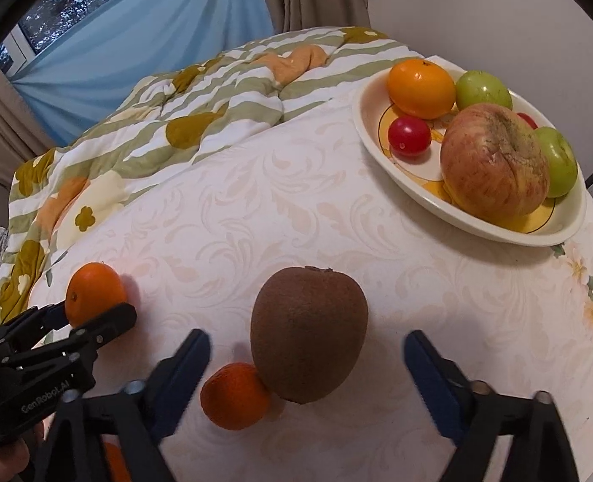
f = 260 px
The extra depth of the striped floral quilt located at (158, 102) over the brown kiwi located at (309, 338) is 64.1 centimetres.
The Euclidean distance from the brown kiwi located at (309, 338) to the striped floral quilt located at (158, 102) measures 98.1 centimetres.
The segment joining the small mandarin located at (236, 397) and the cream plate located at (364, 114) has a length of 19.1 centimetres.
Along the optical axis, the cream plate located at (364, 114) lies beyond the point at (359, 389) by 5.5 centimetres.
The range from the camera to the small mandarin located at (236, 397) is 9.6 centimetres.
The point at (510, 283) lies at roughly 11.8 centimetres from the camera.
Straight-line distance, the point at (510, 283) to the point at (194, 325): 20.2 centimetres.
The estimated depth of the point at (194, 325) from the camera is 14.8 centimetres.
